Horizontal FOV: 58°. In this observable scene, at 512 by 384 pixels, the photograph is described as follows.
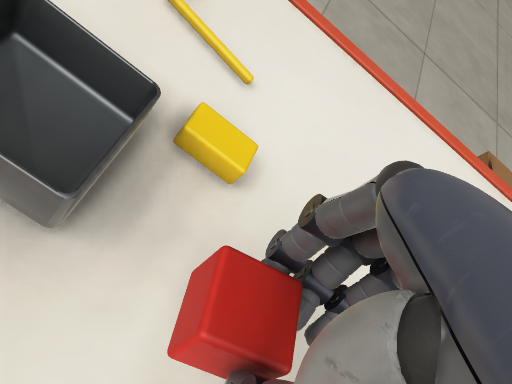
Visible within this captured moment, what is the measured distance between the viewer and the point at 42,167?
0.266 metres

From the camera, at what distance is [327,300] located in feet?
0.650

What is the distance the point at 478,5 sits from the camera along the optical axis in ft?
10.792

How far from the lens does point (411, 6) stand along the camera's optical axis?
263.2cm

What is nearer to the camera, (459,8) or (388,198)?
(388,198)

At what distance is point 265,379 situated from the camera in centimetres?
15.4

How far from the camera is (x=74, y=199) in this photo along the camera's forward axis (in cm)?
22.9

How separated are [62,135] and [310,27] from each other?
0.309 meters

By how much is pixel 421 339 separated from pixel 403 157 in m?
0.420

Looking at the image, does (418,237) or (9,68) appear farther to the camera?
(9,68)

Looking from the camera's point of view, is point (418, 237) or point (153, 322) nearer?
point (418, 237)

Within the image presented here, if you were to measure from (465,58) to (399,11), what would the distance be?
558mm

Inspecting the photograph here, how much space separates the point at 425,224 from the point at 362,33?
7.421 ft

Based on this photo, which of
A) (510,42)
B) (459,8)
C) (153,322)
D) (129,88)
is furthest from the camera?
(510,42)

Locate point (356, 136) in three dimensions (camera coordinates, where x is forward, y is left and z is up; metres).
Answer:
(0.455, -0.100, 0.055)

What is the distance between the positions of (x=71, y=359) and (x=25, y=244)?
0.216ft

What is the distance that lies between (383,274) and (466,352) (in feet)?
0.346

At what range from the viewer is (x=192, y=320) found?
170mm

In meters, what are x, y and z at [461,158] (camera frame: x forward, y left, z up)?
(0.555, -0.248, 0.040)

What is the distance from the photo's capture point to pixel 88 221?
272 mm

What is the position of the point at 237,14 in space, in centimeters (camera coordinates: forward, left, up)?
(43.2, 1.7, 16.7)

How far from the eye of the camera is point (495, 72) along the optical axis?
292.6 cm

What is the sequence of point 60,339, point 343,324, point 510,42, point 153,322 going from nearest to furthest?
point 343,324, point 60,339, point 153,322, point 510,42
